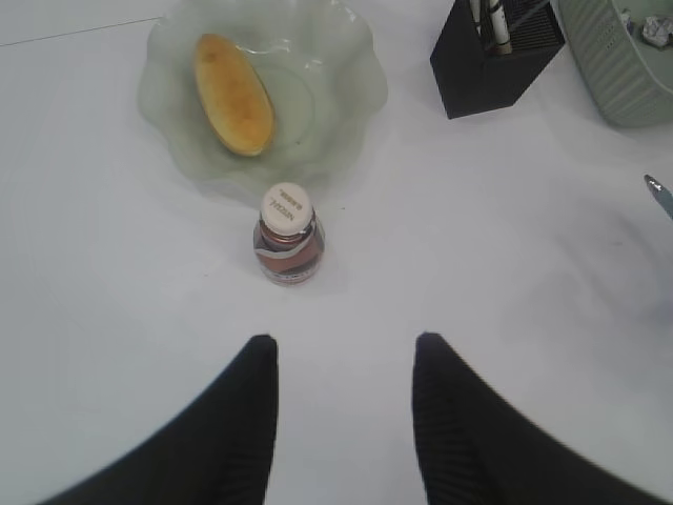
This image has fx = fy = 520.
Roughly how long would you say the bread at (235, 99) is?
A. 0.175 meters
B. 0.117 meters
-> B.
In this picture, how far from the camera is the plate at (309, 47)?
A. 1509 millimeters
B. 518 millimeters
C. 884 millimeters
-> B.
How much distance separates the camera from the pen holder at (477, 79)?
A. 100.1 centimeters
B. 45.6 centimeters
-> B.
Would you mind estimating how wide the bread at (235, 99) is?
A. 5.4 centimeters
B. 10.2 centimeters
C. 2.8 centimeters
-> A.
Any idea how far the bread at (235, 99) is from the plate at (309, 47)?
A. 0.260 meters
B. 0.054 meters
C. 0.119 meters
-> C.
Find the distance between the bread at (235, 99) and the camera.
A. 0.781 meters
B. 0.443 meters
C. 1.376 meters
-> B.
